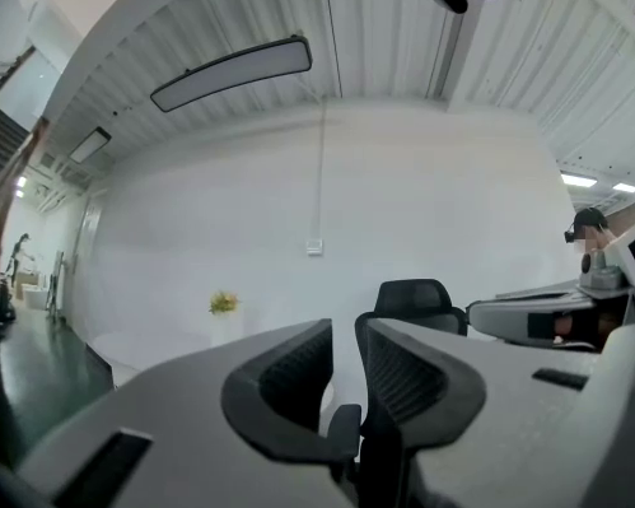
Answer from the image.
The image puts point <401, 126> at a depth of 1.130 metres.
From the viewpoint of this photo, point <443, 161> is 1.014 metres away.
Point <337, 346> appears at a camera distance of 0.956 metres.
Seen from the camera, point <452, 310> lies at a depth of 0.731 metres.
Looking through the camera, point <368, 223> is about 1.045 metres away.
